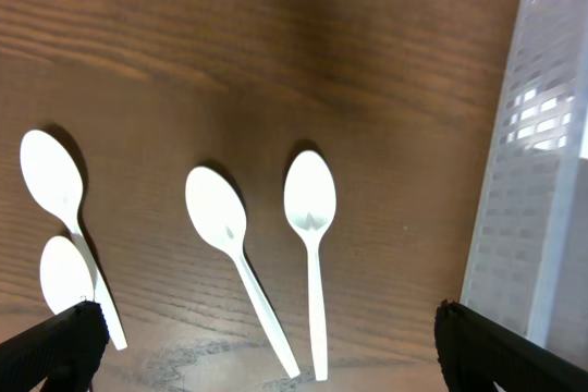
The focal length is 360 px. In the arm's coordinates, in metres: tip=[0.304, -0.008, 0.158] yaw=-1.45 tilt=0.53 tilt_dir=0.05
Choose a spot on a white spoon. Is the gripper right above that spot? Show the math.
White spoon: at (213, 203)
Where the gripper would land: (256, 257)
Gap right in the image ≈ -0.031 m
Gap up in the image ≈ 0.039 m
Image right, in the arm's axes = (cos(yaw), sin(yaw)) = (cos(-1.45), sin(-1.45)) = (0.121, -0.993)
Image up, in the arm's axes = (-sin(yaw), cos(yaw)) = (0.993, 0.121)
Move = gap right × image right + gap up × image up = -0.031 × (0.121, -0.993) + 0.039 × (0.993, 0.121) = (0.035, 0.036) m
Target = tip + move = (0.304, -0.008) + (0.035, 0.036) = (0.339, 0.028) m
Distance to move = √(0.035² + 0.036²) = 0.050 m
Lined up (within 0.02 m)? 0.050 ≥ 0.02, so no
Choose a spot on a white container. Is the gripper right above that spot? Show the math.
White container: at (538, 277)
Where the gripper would land: (256, 257)
Gap right in the image ≈ 0.152 m
Gap up in the image ≈ -0.002 m
Image right, in the arm's axes = (cos(yaw), sin(yaw)) = (cos(-1.45), sin(-1.45)) = (0.121, -0.993)
Image up, in the arm's axes = (-sin(yaw), cos(yaw)) = (0.993, 0.121)
Move = gap right × image right + gap up × image up = 0.152 × (0.121, -0.993) + (-0.002) × (0.993, 0.121) = (0.016, -0.151) m
Target = tip + move = (0.304, -0.008) + (0.016, -0.151) = (0.320, -0.159) m
Distance to move = √(0.016² + (-0.151)²) = 0.152 m
Lined up (within 0.02 m)? 0.152 ≥ 0.02, so no
